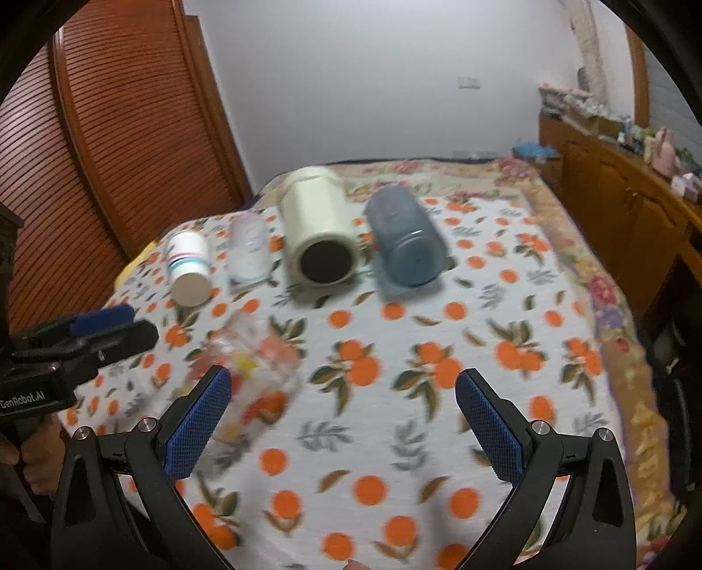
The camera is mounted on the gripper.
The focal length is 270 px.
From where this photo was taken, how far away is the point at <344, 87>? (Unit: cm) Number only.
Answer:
160.8
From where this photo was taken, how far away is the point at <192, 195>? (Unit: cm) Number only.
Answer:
100.8
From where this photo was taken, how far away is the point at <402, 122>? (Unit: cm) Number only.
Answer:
173.7
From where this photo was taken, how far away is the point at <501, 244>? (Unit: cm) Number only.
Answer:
28.2
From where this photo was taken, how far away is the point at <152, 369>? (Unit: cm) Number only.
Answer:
23.4
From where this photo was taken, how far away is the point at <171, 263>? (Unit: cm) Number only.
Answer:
27.9
